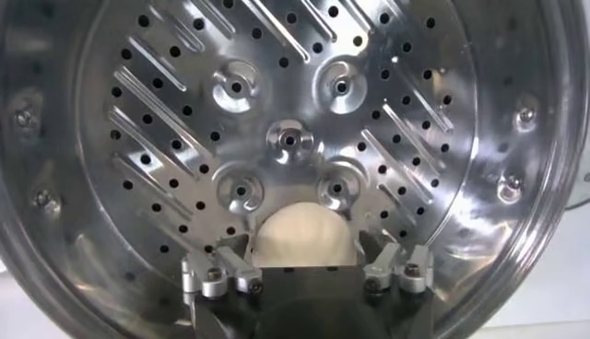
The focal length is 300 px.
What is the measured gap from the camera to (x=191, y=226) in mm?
228

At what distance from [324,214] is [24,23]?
0.201 meters

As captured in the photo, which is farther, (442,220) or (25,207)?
(442,220)

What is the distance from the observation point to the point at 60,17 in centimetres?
16.1

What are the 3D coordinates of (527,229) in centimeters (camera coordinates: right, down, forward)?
(13.4, 3.2, 17.4)

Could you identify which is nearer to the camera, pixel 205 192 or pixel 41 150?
pixel 41 150

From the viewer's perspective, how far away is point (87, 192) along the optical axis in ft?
0.653

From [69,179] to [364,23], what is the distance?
0.705 feet

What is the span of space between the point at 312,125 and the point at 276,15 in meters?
0.076

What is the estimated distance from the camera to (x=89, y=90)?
0.626ft

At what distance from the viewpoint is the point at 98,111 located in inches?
7.73

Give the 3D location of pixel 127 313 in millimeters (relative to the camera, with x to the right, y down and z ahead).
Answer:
(-99, 81, 176)

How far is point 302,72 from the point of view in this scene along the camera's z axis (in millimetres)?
208

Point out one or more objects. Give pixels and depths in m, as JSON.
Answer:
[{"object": "perforated floor", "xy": [184, 111], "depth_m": 0.206}]

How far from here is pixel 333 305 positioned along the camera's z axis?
137 millimetres

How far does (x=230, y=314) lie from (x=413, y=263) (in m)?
0.096

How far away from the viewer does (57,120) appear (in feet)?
0.579
